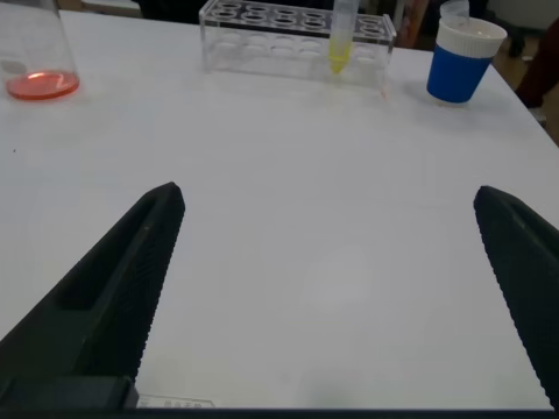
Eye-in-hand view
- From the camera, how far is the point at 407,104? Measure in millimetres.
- 477 millimetres
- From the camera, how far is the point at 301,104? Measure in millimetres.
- 457 millimetres
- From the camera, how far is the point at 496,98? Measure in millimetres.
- 502 millimetres
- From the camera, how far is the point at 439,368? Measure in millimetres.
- 227 millimetres
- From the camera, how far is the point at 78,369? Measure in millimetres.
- 71 millimetres
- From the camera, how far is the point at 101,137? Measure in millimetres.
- 385 millimetres
